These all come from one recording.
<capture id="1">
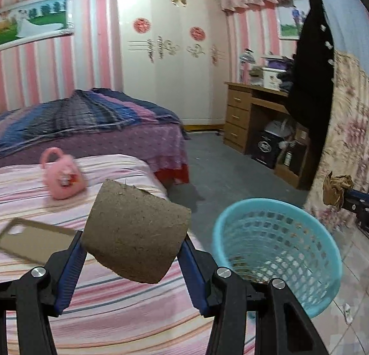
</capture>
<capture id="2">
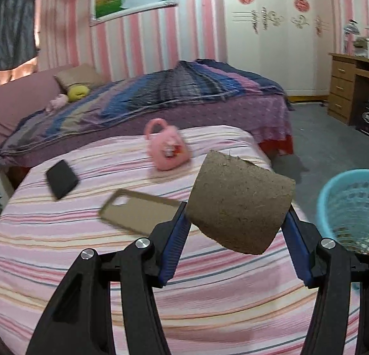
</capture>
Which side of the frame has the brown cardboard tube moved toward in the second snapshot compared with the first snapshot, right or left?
right
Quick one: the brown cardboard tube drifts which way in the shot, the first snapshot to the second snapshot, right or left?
right
